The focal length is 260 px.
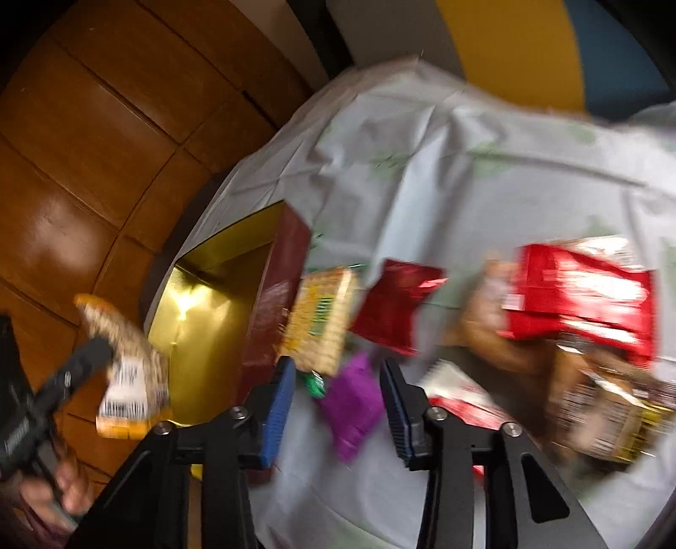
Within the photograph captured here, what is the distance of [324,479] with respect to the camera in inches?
6.19

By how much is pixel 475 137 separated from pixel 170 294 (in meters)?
0.491

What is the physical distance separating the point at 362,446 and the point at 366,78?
29.50 inches

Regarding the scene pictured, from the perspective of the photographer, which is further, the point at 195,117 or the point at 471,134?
the point at 195,117

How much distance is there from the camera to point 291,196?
1.142 feet

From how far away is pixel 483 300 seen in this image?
13.4 cm

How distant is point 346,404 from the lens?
153mm

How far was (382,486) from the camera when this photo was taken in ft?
0.443

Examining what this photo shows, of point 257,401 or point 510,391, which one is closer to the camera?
point 257,401

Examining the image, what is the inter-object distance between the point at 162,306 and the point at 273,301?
0.277 meters

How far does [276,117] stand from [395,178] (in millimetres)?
1105

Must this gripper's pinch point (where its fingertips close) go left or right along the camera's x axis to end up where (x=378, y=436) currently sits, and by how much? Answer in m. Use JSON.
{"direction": "right", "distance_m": 0.027}

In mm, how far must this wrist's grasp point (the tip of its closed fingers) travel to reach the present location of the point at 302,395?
88

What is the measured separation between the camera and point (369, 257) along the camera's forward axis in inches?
8.75

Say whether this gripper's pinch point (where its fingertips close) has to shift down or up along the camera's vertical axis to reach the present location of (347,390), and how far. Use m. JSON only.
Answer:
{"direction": "down", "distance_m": 0.023}

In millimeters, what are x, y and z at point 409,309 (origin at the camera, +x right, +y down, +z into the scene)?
(48, 10, 167)

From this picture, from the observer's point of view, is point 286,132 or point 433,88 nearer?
point 433,88

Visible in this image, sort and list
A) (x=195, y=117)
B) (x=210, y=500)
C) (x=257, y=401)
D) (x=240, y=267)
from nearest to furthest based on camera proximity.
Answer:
1. (x=210, y=500)
2. (x=257, y=401)
3. (x=240, y=267)
4. (x=195, y=117)

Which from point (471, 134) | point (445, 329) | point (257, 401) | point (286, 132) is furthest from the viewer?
point (286, 132)

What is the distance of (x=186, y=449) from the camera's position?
0.200 feet

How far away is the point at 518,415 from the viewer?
0.114 meters

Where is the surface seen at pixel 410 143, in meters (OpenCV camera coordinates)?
(0.088, -0.180, 0.263)

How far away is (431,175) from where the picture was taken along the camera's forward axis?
230mm

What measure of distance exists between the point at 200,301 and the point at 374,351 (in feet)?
1.028

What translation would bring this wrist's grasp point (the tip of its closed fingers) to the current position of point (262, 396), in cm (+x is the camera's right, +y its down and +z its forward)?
(-2.8, 0.1, -4.2)

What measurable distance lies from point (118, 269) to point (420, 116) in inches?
38.48

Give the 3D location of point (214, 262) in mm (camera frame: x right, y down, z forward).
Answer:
(-196, -53, 384)
